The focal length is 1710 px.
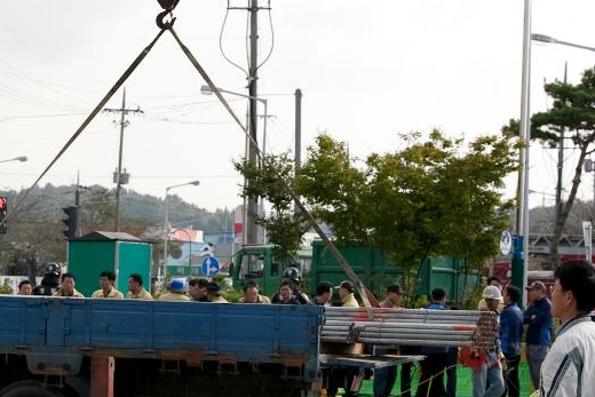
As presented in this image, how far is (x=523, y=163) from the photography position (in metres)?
37.6

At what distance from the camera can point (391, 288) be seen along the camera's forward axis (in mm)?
25440

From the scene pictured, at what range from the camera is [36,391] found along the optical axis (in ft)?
50.7

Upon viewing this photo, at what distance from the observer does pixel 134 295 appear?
2305cm

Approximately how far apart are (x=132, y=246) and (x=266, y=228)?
41.3ft

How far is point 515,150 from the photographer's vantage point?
4190 centimetres

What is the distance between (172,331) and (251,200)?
99.1ft

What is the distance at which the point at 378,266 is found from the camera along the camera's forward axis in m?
43.3

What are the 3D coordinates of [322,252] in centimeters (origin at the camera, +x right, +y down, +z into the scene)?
(56, 124, 3975)

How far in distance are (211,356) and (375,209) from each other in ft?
83.5

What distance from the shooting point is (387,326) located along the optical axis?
1580cm

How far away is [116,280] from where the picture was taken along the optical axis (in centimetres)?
3147

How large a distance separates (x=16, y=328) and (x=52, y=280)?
925 centimetres

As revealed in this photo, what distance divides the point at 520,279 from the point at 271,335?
20.1 meters

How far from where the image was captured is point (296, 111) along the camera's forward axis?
7414 cm

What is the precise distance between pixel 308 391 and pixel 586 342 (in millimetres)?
7203

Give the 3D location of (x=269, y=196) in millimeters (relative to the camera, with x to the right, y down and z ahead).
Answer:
(-681, -55, 41496)

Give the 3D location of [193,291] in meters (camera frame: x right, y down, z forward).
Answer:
(-1.31, 1.18, 21.73)
